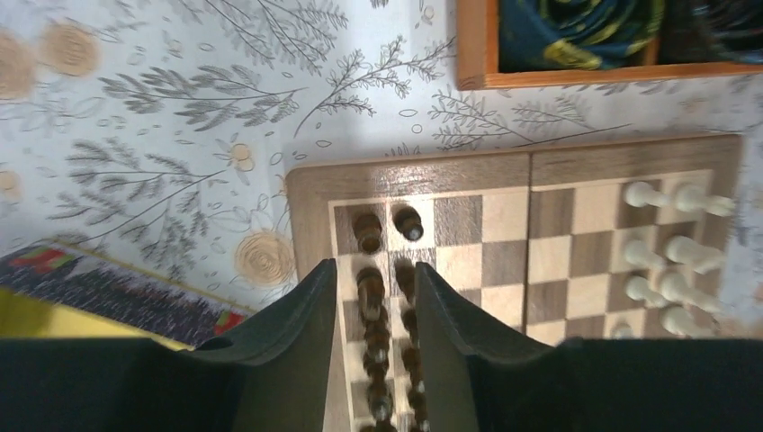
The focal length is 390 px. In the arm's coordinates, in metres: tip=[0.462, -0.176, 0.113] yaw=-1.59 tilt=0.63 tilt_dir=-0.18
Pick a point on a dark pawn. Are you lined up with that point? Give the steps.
Dark pawn: at (406, 220)
Going straight down, the gripper lands at: (363, 219)
Error right in the image ≈ 0.022 m
Error up in the image ≈ 0.001 m
Image right, in the arm's axes = (cos(yaw), sin(yaw)) = (cos(-1.59), sin(-1.59)) = (-0.019, -1.000)
Image up, in the arm's axes = (-sin(yaw), cos(yaw)) = (1.000, -0.019)
Move = error right × image right + error up × image up = 0.022 × (-0.019, -1.000) + 0.001 × (1.000, -0.019) = (0.001, -0.022) m
New position = tip + move = (0.462, -0.176) + (0.001, -0.022) = (0.463, -0.198) m
Length of the move = √(0.001² + (-0.022)²) = 0.022 m
Lined up (within 0.02 m)? 0.022 ≥ 0.02, so no
